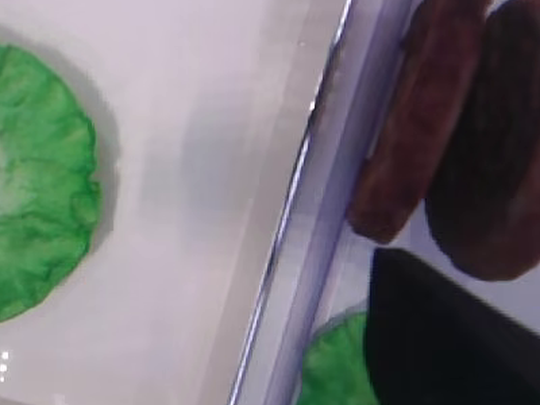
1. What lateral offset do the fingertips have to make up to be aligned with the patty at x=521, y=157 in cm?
9.2 to the right
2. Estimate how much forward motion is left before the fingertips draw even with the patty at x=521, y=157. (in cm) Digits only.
5.7
